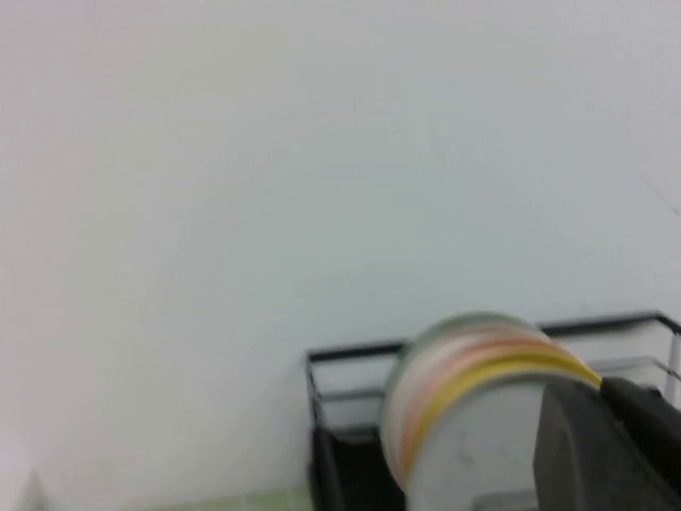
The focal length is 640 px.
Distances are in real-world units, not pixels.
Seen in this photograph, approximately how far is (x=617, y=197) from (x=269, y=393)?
0.37 m

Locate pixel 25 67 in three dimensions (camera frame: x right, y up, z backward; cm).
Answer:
(-22.2, 14.1, -46.2)

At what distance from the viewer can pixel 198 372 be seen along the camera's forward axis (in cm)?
58.8

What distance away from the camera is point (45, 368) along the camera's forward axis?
22.12 inches

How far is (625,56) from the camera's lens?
536 mm

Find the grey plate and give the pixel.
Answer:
(479, 448)

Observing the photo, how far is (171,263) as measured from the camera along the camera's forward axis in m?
0.54

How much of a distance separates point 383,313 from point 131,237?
9.15 inches

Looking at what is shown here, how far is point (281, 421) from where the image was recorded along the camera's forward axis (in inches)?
24.58

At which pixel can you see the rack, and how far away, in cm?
(351, 352), 60.6 cm

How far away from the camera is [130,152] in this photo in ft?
1.64

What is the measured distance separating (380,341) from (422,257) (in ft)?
0.30

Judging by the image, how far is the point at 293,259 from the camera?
1.835ft

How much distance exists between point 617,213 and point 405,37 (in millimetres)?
260

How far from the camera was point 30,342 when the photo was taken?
55.0 centimetres

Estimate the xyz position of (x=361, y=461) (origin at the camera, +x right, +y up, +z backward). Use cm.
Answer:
(2.5, -20.0, -65.3)
